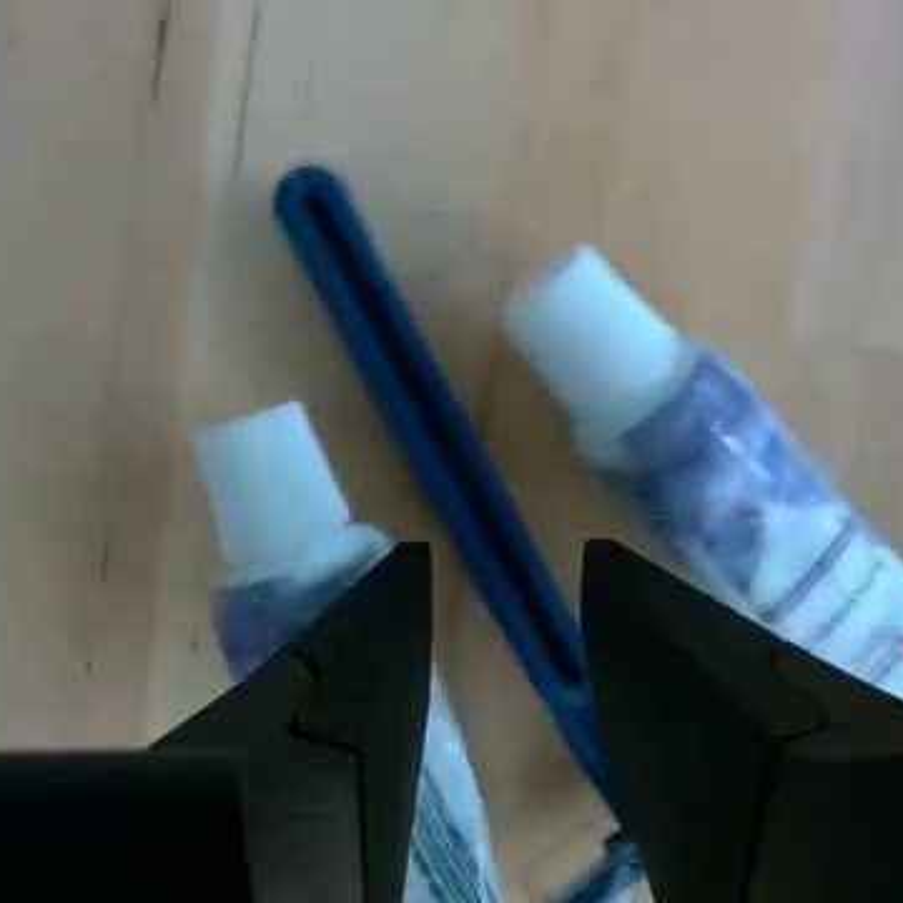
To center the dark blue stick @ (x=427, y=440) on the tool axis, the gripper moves 0.013 meters to the left and 0.016 meters up.
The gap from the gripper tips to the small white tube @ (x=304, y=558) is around 0.029 meters.
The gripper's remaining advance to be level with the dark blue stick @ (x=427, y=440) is 0.015 meters.
